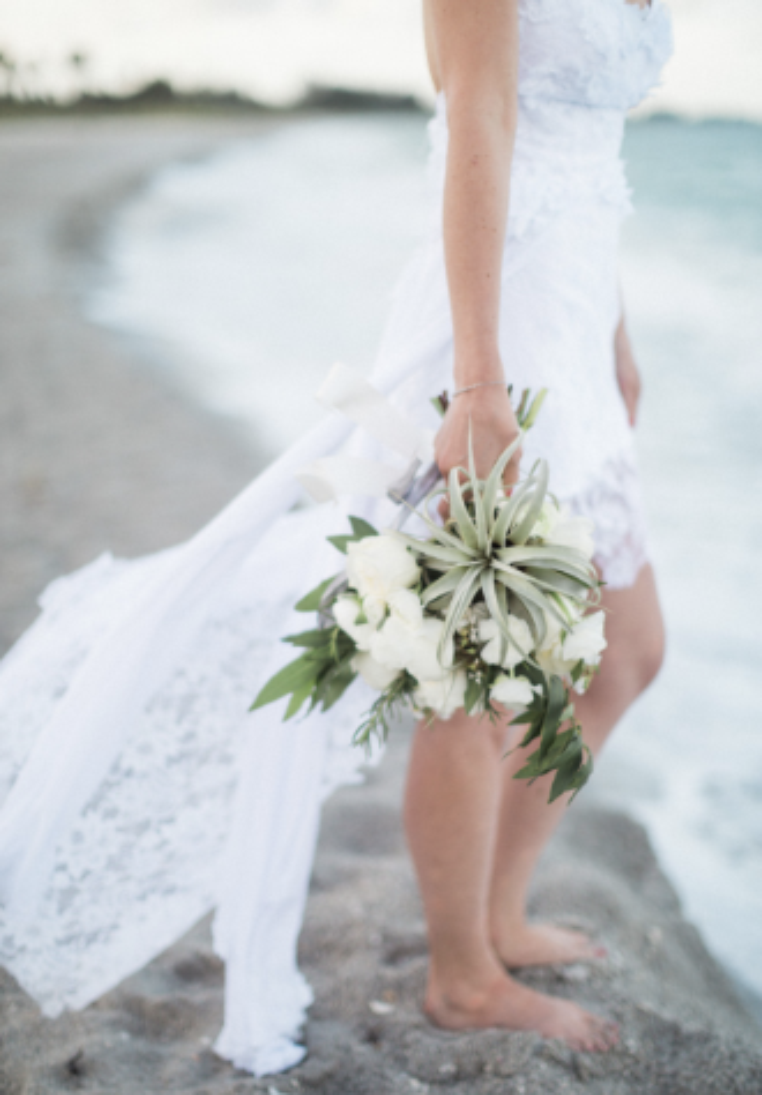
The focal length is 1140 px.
Q1. distance from the surface at column 155, row 627 to the bouquet located at column 460, row 615? No need to be exact.
A1. My estimate is 0.5m.

Q2. Judging from the image, how far is the surface at column 555, row 657 from the surface at column 142, row 918? No need to be exact.
A2. It comes to 0.8m.

Q3. The bouquet located at column 460, row 615 is less than 0.64m from camera, true? True or false?
A3. False

Q4. In terms of distance to the camera, which is greater: the surface at column 142, row 918 or the surface at column 555, row 657?
A4. I think the surface at column 142, row 918.

Q5. I want to know how far the surface at column 155, row 627 is from the camera. No need to be exact.
A5. Roughly 1.5m from the viewpoint.

Q6. What distance separates the surface at column 557, row 116 from the camera? No need to be exact.
A6. It's about 1.5m away.

